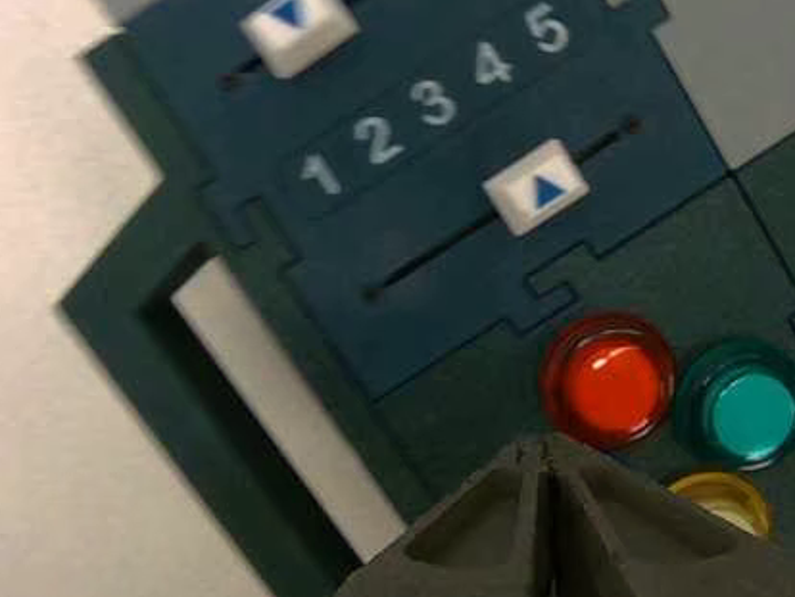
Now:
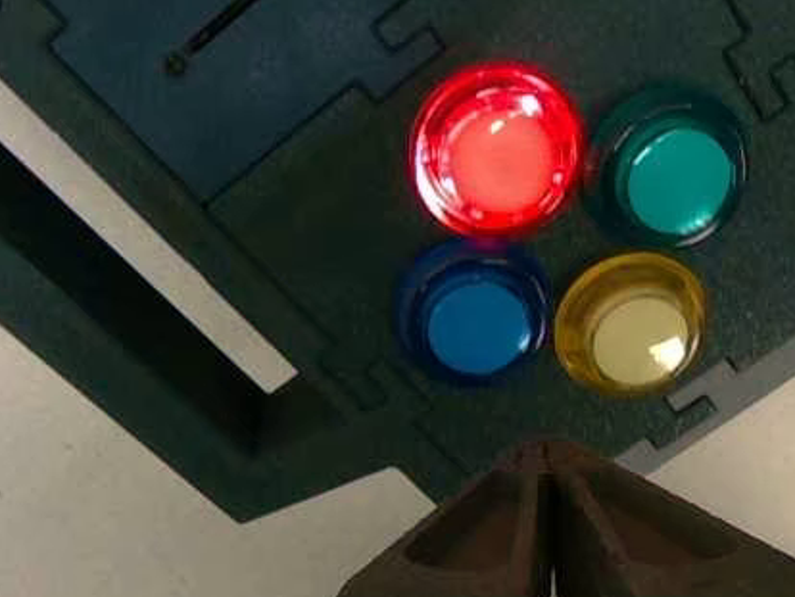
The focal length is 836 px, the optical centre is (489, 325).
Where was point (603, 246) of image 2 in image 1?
[689, 463]
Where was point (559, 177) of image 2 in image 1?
[657, 404]
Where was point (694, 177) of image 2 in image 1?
[765, 413]
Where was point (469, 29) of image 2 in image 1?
[596, 287]
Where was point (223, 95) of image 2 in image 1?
[404, 319]
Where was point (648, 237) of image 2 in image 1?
[726, 457]
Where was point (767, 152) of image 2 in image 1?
out of view
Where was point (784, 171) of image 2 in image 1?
out of view
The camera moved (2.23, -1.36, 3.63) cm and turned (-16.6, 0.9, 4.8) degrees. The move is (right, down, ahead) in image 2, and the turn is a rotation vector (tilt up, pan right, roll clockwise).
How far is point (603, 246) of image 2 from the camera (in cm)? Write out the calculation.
Same point in image 1: (689, 463)
Lens distortion: small
Corrected for the turn = (689, 463) rotated by (16.6, -0.9, -4.8) degrees = (675, 203)
Shift in x = 675 - 603 = 72 px
Pixels from centre = 675 - 489 = 186 px
Depth = (focal length · move right - pixels from centre · move ahead) / shift = (836 · 2.23 - 186 · 3.63) / 72 = (1864.28 - 675.18) / 72 = 1189.1 / 72 = 16.5 cm
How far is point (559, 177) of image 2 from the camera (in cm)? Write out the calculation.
Same point in image 1: (657, 404)
Lens distortion: small
Corrected for the turn = (657, 404) rotated by (16.6, -0.9, -4.8) degrees = (642, 146)
Shift in x = 642 - 559 = 83 px
Pixels from centre = 642 - 489 = 153 px
Depth = (focal length · move right - pixels from centre · move ahead) / shift = (836 · 2.23 - 153 · 3.63) / 83 = (1864.28 - 555.39) / 83 = 1308.89 / 83 = 15.8 cm
